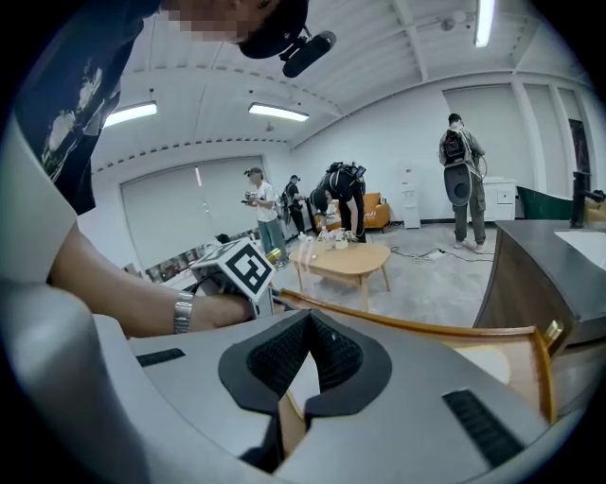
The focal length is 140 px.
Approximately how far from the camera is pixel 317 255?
1282 millimetres

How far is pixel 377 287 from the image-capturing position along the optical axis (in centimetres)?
127.2

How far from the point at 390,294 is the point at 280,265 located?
1.78 metres

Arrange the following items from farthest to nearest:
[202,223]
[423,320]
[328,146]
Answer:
1. [328,146]
2. [202,223]
3. [423,320]

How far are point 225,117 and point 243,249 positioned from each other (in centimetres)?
306.2

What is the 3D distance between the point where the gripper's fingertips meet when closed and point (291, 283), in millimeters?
1786

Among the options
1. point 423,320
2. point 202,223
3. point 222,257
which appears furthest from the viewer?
point 202,223

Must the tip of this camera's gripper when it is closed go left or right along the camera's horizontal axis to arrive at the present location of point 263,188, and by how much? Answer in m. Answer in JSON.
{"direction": "left", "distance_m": 0.684}

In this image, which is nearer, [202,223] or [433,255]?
[433,255]

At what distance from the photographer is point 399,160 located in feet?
7.30

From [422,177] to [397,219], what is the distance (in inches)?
38.59

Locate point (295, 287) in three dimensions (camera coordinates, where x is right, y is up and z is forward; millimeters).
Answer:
(-180, -570, 1678)

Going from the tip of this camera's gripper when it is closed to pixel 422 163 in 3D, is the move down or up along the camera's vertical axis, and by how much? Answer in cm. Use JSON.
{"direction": "up", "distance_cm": 142.8}

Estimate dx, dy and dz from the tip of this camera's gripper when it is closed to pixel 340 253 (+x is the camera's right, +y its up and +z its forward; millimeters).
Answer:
(256, -57, 1082)

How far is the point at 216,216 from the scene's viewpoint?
2.82m

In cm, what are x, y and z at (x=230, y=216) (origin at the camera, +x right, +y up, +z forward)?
(-184.7, 57.3, 302.6)

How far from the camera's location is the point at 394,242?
2.05m

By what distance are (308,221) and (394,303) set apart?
11.401ft

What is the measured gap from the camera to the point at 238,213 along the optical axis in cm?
313.7

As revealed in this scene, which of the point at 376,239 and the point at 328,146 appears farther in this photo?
the point at 328,146

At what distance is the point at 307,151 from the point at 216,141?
2.24m

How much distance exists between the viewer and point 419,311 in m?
0.85

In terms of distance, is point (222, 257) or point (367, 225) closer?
point (222, 257)

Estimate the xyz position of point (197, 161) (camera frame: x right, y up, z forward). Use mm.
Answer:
(-2380, 1677, 2318)

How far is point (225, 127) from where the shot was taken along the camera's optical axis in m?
2.09

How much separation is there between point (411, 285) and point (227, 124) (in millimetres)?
3707

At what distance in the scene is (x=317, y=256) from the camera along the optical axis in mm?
1257
